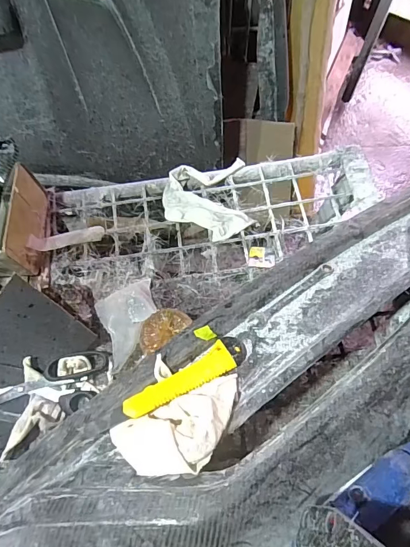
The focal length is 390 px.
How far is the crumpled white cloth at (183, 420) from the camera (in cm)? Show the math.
Edge pixels: (111, 441), (237, 381)
Physical size parallel to the image plane: about 14.5 cm
Size in pixels = sqrt((237 - 111)^2 + (441 - 381)^2) = 140 px
Depth = focal length * physical size / size in pixels = 390 * 14.5 / 140 = 40.4 cm
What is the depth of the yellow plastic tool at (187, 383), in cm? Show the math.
Edge pixels: (126, 416), (229, 349)
Physical size parallel to the image plane: about 13.8 cm
Size in pixels = sqrt((229 - 126)^2 + (416 - 349)^2) = 123 px
Depth = focal length * physical size / size in pixels = 390 * 13.8 / 123 = 43.8 cm
